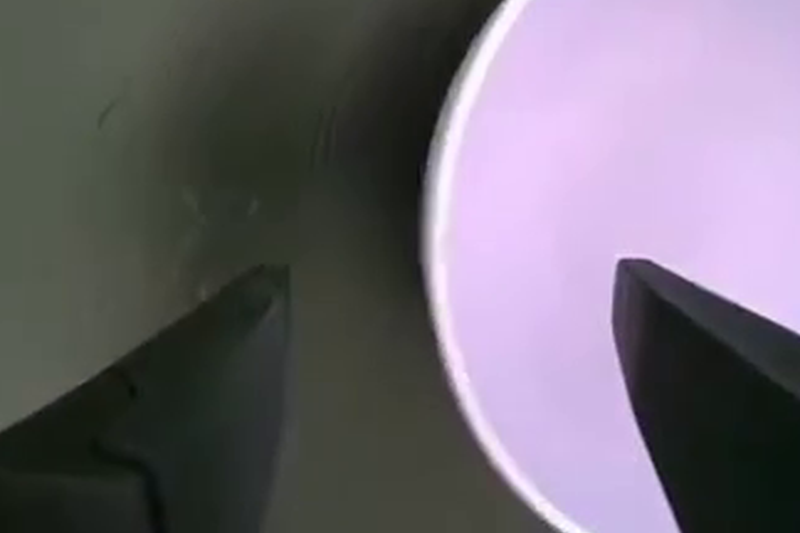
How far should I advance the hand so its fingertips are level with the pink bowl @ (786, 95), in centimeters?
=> 11.2 centimeters
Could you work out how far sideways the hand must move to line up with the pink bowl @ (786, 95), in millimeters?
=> right: 98 millimeters
